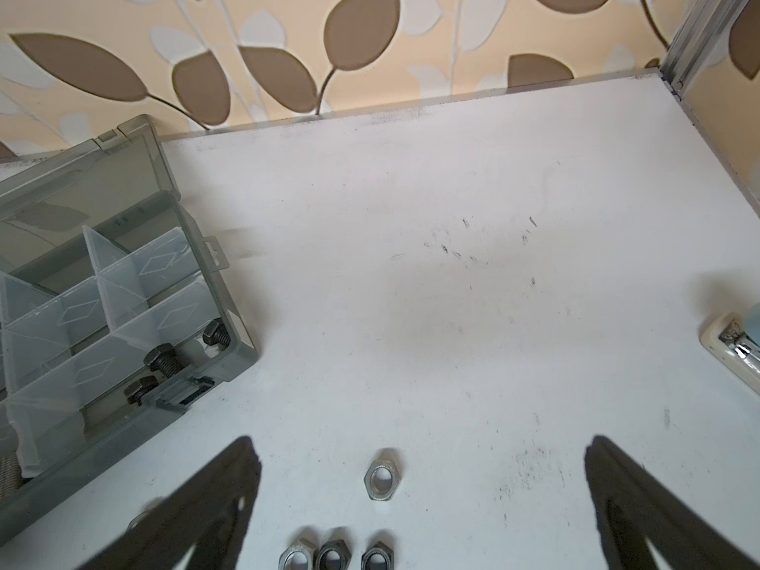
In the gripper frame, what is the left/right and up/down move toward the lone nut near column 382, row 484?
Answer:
29mm left / 164mm down
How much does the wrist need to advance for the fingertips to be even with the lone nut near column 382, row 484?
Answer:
96mm
